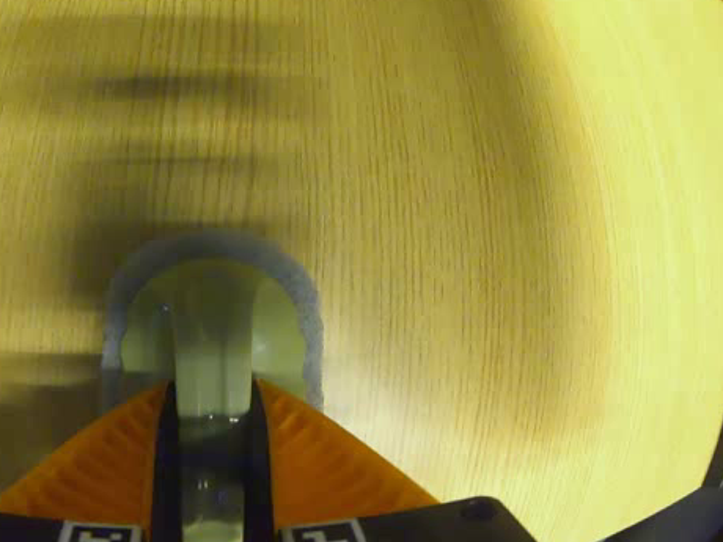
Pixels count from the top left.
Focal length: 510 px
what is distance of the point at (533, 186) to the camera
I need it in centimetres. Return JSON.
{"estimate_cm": 23.5}
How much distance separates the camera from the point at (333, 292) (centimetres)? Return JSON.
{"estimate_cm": 20.1}
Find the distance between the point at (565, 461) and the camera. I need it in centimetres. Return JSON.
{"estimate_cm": 23.1}
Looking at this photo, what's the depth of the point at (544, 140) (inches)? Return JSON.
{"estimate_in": 9.5}
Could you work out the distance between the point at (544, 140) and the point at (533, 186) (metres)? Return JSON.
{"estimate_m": 0.029}
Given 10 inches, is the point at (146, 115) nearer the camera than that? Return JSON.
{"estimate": true}
